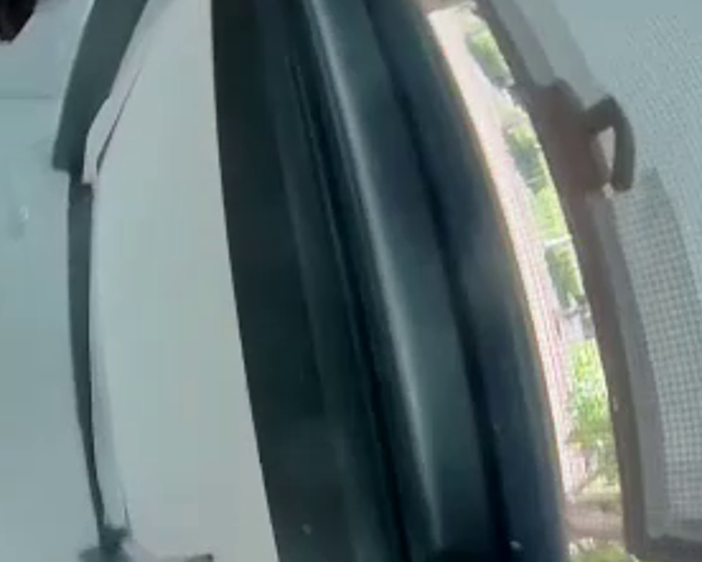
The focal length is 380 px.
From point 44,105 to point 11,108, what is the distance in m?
0.084

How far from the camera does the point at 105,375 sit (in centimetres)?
67.8

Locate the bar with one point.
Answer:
(337, 240)

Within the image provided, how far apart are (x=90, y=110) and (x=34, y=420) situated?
0.635m

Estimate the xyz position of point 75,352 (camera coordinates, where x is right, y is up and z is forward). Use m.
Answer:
(-0.572, -0.124, 0.677)

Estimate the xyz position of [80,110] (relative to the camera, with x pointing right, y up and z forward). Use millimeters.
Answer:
(-534, 374, 678)

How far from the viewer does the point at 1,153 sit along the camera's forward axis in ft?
2.327

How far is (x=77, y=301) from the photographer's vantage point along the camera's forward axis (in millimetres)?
718

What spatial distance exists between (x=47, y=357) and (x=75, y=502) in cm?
30.2

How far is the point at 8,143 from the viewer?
727 mm

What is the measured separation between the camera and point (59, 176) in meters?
0.782

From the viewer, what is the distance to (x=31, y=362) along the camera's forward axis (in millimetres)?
615

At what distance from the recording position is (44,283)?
2.252ft

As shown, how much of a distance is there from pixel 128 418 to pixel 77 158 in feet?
1.974

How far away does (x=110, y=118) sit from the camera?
675 millimetres
